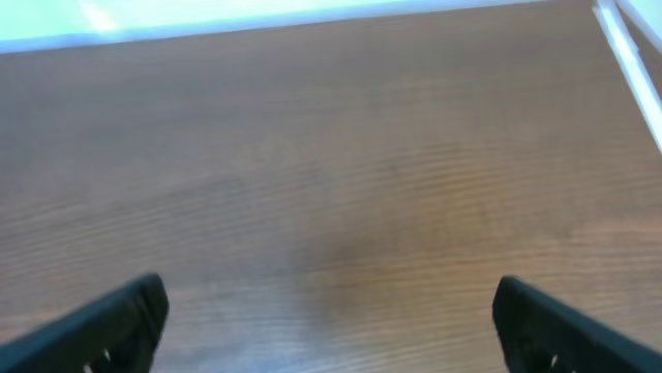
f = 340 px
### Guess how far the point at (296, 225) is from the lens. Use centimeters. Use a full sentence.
The estimated depth of the point at (296, 225) from the camera is 36.4 centimeters.

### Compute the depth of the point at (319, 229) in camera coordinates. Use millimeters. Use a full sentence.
The camera sees the point at (319, 229) at a depth of 363 millimeters.

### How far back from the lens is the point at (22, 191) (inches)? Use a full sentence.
In this image, the depth of the point at (22, 191) is roughly 15.0 inches.

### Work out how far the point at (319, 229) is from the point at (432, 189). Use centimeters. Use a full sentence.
Measured point to point, the point at (319, 229) and the point at (432, 189) are 13.8 centimeters apart.

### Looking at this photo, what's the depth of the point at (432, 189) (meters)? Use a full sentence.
The range from the camera to the point at (432, 189) is 0.386 meters.

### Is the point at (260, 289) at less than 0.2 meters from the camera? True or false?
False

